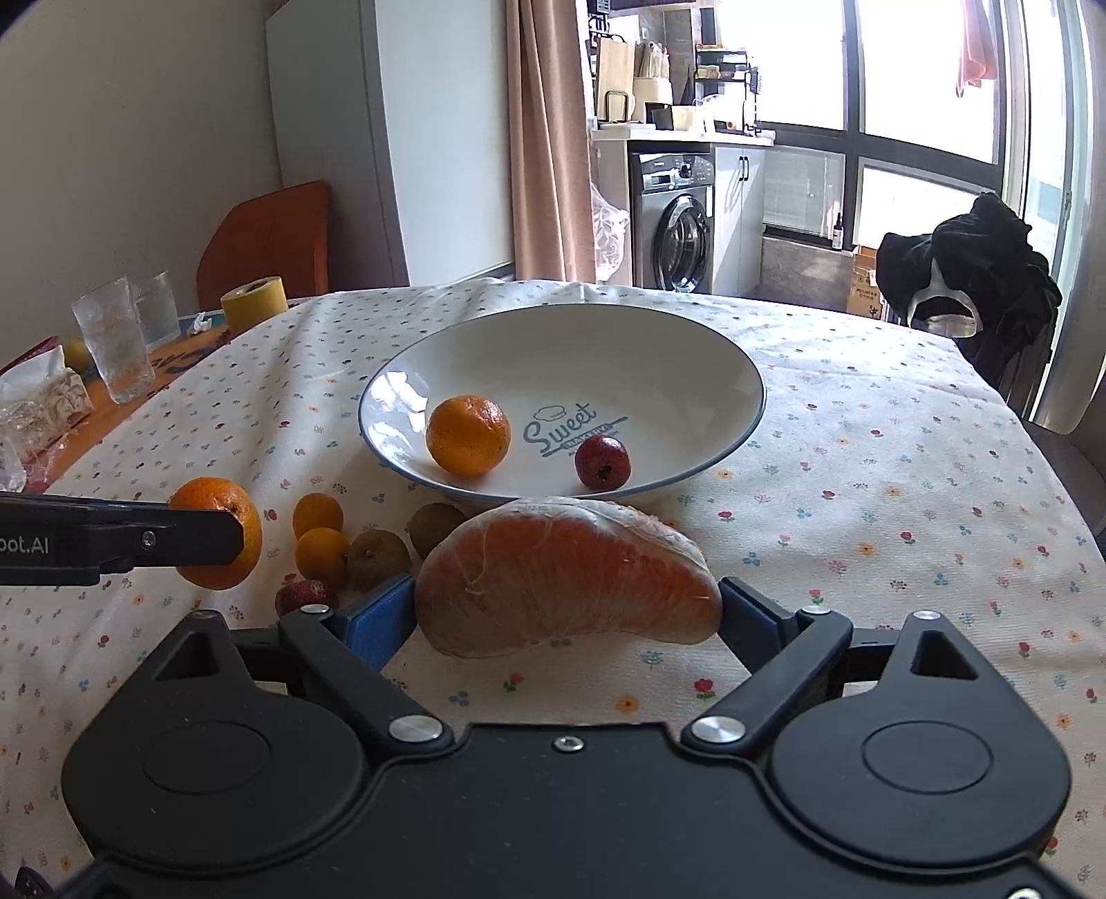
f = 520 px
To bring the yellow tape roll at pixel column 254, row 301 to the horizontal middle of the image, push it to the right.
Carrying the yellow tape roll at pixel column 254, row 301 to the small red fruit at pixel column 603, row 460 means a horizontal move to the right in the frame.
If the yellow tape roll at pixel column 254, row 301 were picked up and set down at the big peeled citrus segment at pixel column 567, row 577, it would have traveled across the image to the right.
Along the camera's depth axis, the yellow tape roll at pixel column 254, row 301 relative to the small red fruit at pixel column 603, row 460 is farther.
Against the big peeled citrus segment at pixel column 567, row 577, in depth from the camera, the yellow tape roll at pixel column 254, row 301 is farther.
